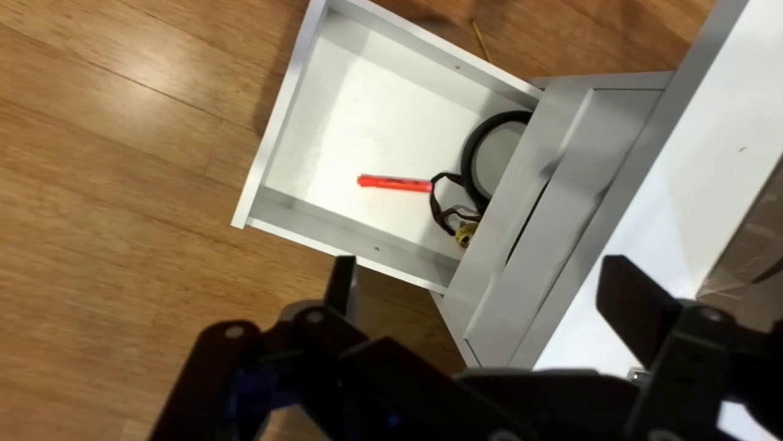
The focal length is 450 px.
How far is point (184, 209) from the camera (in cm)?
103.4
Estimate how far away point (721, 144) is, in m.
0.348
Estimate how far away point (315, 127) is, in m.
0.689
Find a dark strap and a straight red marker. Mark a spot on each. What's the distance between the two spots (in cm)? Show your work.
Dark strap: at (437, 211), depth ≈ 74.5 cm
Straight red marker: at (394, 183), depth ≈ 72.5 cm
Offset across the image ≈ 8.4 cm
Depth offset = 74.5 − 72.5 = 2.0 cm
Distance = √(offset across the image² + depth offset²) = √(8.4² + 2.0²) = 8.6 cm
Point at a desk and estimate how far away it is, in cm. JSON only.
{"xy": [685, 221], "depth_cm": 36.5}
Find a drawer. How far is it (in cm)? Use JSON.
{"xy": [367, 135], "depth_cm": 70.4}
